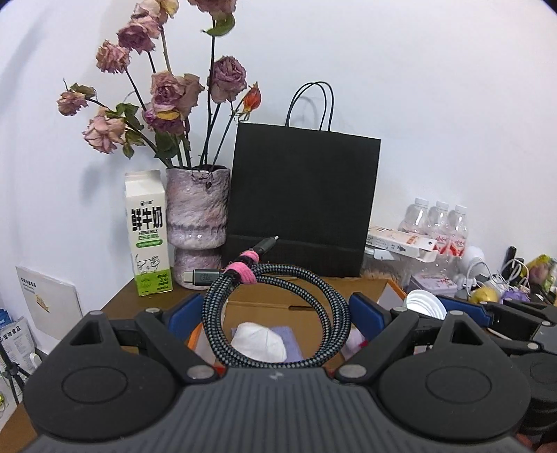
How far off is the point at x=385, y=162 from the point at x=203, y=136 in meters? 0.40
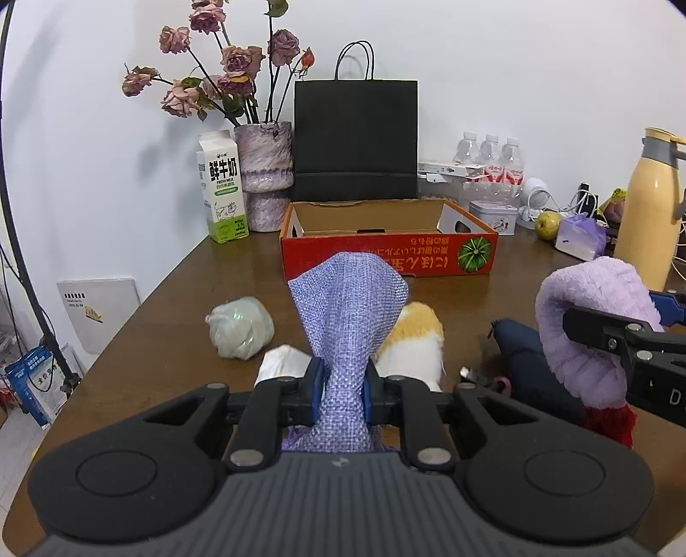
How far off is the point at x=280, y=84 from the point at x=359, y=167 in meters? 0.29
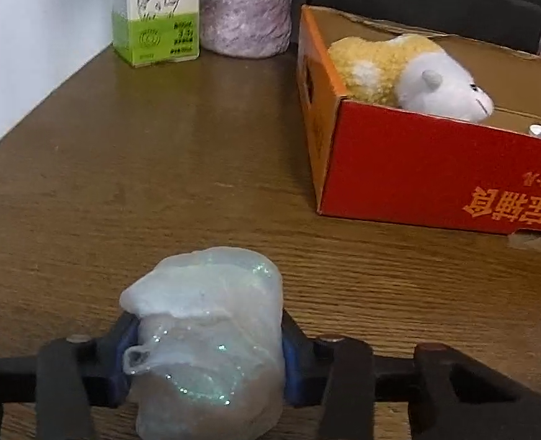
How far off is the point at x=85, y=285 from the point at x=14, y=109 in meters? 0.59
